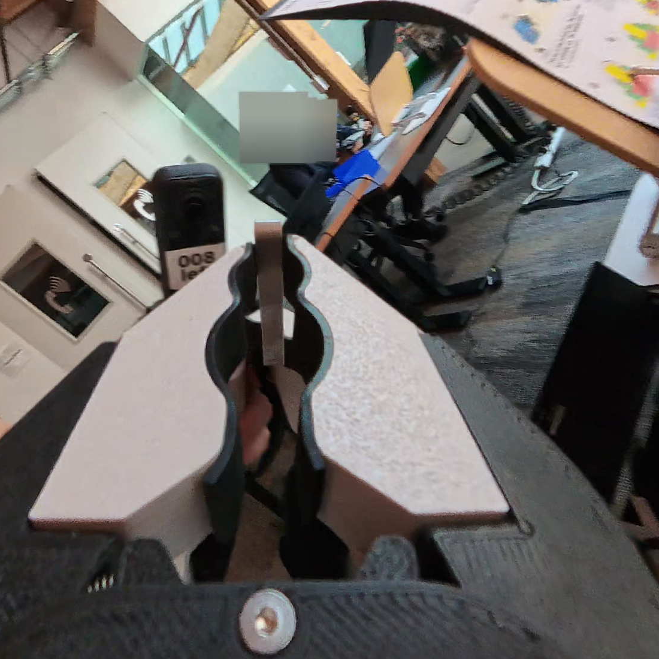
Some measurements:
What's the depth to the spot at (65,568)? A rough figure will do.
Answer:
Around 6 cm
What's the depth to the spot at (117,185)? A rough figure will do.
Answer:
Around 406 cm
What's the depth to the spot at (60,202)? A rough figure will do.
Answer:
Around 382 cm
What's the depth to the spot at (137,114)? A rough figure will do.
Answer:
Around 419 cm
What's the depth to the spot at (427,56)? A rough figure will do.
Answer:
Around 252 cm
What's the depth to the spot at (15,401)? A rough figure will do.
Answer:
Around 366 cm
